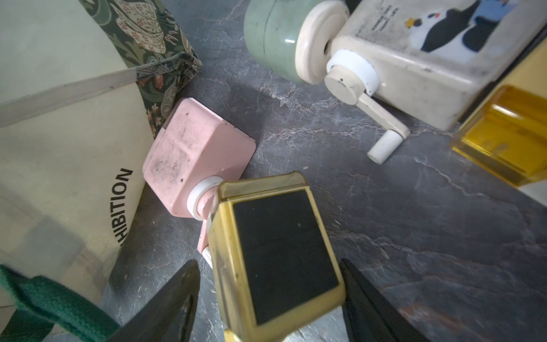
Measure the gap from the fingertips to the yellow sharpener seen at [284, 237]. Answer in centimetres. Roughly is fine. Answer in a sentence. The yellow sharpener seen at [284, 237] is 3 cm away.
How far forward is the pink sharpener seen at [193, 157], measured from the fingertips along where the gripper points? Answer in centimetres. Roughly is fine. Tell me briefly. 6 cm ahead.
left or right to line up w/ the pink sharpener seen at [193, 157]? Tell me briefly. Left, as far as I can tell.
